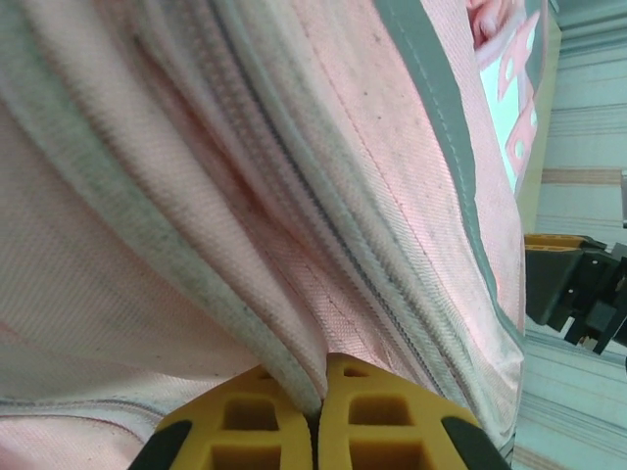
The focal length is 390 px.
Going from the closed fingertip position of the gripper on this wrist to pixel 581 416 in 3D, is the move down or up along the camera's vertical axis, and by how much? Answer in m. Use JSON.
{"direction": "down", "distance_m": 0.275}

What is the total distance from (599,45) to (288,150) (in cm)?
81.9

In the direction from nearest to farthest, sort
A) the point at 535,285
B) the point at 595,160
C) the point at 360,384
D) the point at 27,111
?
the point at 27,111 < the point at 360,384 < the point at 535,285 < the point at 595,160

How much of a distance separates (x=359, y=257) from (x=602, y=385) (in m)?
0.77

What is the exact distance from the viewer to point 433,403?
0.220 ft

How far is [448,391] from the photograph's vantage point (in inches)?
3.92

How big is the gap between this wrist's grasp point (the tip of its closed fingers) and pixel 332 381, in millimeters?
18

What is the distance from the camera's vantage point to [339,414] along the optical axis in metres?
0.07

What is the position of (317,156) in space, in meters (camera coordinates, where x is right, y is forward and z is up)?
(0.001, 0.062, 0.013)

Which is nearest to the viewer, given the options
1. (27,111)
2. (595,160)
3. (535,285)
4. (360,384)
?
(27,111)

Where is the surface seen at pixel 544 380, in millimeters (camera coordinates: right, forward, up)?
(423, 687, -263)

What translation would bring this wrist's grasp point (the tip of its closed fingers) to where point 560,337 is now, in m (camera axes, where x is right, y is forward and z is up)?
(0.440, 0.577, -0.146)

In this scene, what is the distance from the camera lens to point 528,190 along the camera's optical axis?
60.9cm

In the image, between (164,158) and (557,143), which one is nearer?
(164,158)

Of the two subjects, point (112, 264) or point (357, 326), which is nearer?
point (112, 264)

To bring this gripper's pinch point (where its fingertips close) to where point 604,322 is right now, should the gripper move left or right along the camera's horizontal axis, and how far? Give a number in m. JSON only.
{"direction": "right", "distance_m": 0.186}

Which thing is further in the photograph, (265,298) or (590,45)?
(590,45)

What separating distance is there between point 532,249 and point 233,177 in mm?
252

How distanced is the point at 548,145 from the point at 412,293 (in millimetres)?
753

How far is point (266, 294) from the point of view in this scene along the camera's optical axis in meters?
0.06

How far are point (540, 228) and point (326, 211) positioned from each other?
0.76m

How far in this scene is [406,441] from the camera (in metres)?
0.06

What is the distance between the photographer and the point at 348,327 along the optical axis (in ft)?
0.29

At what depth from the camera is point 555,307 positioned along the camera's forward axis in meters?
0.26

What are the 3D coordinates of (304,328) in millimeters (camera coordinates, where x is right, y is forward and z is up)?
(-1, 69, -17)

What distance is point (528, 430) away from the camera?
70.7 cm

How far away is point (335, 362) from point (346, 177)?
0.04m
